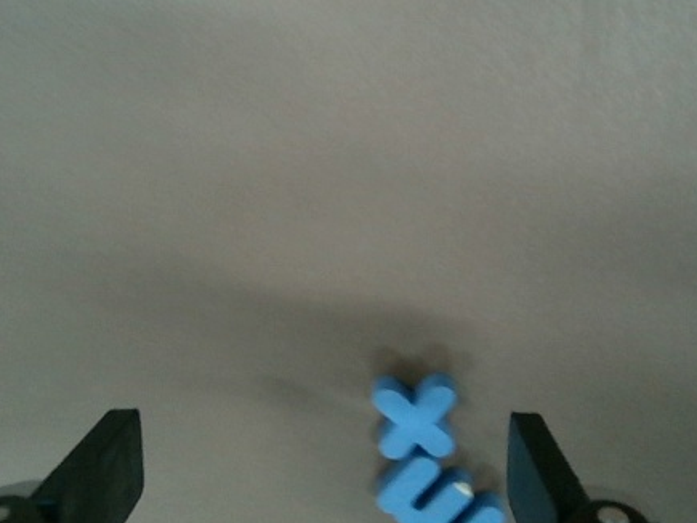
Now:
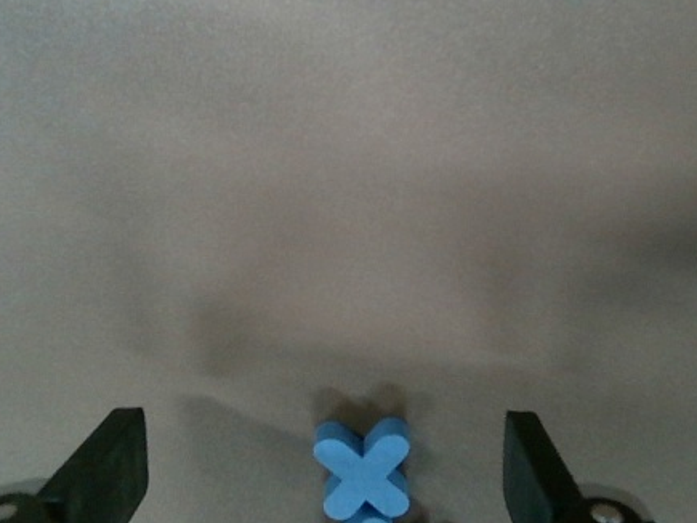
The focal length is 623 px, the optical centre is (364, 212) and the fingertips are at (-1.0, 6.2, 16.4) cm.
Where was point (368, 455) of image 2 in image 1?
[419, 404]
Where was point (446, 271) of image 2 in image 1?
[486, 250]
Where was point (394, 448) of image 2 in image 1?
[442, 398]
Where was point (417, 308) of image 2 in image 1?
[461, 281]
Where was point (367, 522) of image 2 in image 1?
[417, 461]
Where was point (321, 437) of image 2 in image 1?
[377, 388]
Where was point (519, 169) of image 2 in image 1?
[551, 162]
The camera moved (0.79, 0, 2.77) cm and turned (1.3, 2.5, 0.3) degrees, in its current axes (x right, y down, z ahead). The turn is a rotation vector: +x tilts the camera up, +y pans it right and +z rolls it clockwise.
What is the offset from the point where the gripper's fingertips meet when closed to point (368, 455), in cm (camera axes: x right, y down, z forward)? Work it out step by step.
In image 1: (419, 404)
Lens distortion: small
Corrected for the turn = (419, 404) rotated by (-1.3, -2.5, -0.3) degrees = (393, 419)
Disparity in y = 419 − 455 = -36 px
Pixels from centre = 419 − 212 = 207 px
Depth = (focal length × move down − pixels from centre × move ahead) / disparity = (623 × 0 − 207 × 2.77) / (-36) = (0 − 573.39) / (-36) = -573.39 / (-36) = 15.9 cm
Right of the camera = (x − centre x) × depth / focal length = (368 − 364) × 15.9 / 623 = 0.1 cm
Down from the camera = (y − centre y) × depth / focal length = (455 − 212) × 15.9 / 623 = 6.2 cm
From the fingertips = (right, down, depth) − fingertips = (0.1, 6.2, 15.9) − (-1.0, 6.2, 16.4) = (1.1, 0.0, -0.5) cm
Between the fingers? yes
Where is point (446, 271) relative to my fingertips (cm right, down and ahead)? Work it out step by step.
In image 1: (486, 250)
Lens distortion: small, but there's too little parallax to triangulate reliably
Depth ≈ 15.4 cm
Right of the camera = (x − centre x) × depth / focal length = (446 − 364) × 15.4 / 623 = 2.0 cm
Down from the camera = (y − centre y) × depth / focal length = (271 − 212) × 15.4 / 623 = 1.5 cm
From the fingertips = (right, down, depth) − fingertips = (2.0, 1.5, 15.4) − (-1.0, 6.2, 16.4) = (3.0, -4.7, -1.0) cm
Between the fingers? no
